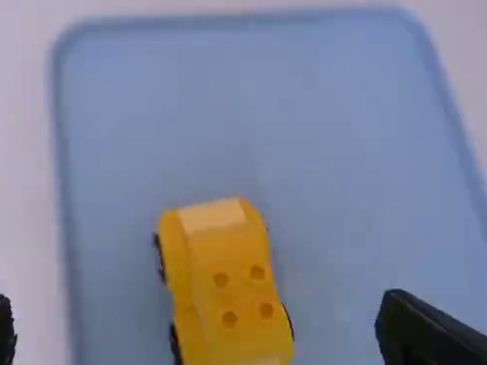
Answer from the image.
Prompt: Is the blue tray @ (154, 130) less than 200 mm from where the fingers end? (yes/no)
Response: yes

